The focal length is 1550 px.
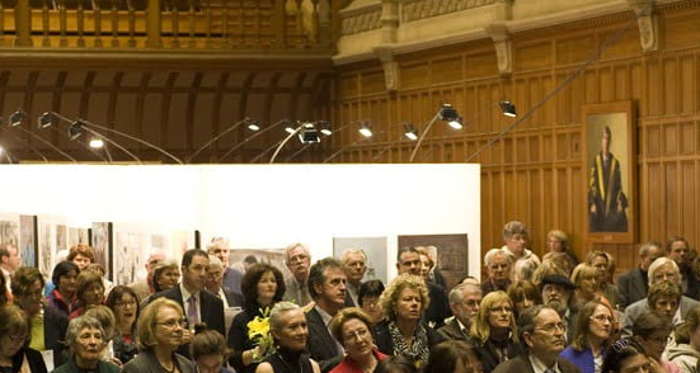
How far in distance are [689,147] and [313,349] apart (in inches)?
310

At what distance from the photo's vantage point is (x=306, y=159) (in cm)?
2330

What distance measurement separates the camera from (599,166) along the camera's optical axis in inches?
641

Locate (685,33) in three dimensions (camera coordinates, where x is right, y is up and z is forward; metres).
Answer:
(3.27, 1.49, 15.07)

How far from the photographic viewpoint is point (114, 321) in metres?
8.13

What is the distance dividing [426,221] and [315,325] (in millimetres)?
4446

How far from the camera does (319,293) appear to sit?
8.51 metres

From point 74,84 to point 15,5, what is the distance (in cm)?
152

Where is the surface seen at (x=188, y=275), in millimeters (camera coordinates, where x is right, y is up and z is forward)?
(-1051, -584, 10108)

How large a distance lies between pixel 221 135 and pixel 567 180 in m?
6.43

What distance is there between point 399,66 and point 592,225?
4.93 meters

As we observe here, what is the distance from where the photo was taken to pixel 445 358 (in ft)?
19.2

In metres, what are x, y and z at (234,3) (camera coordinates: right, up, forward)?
(-1.63, 2.60, 22.10)

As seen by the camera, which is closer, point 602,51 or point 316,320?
point 316,320

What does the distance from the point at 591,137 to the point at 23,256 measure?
6.01m

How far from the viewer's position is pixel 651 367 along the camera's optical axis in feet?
20.6

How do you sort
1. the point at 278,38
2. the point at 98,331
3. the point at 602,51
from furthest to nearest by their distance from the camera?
1. the point at 278,38
2. the point at 602,51
3. the point at 98,331

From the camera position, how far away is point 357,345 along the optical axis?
6801mm

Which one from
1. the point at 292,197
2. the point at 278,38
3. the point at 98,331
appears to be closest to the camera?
the point at 98,331

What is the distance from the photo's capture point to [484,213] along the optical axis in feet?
61.4

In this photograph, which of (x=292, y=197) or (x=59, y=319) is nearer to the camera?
(x=59, y=319)

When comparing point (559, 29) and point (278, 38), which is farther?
point (278, 38)

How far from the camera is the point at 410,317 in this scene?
8.11 meters
